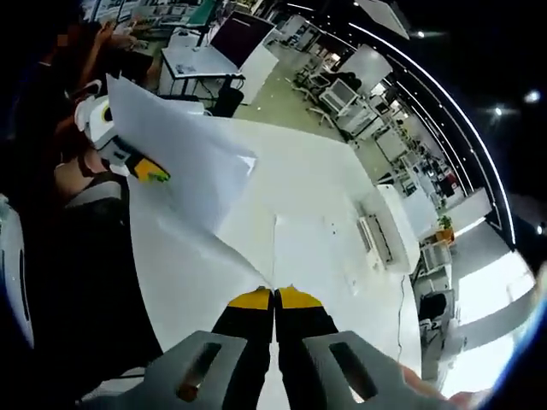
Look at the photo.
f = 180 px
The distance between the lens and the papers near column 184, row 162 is 6.4 in.
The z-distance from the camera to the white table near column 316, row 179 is 27.4 in.
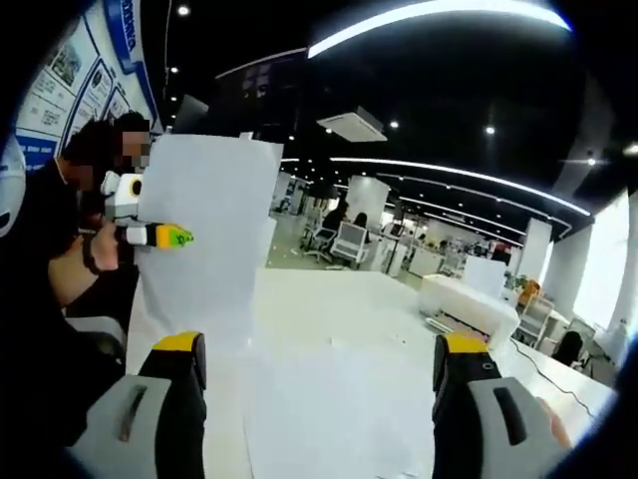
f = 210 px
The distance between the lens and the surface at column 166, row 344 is 2.9 in.
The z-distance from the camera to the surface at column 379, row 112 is 110.4 in.
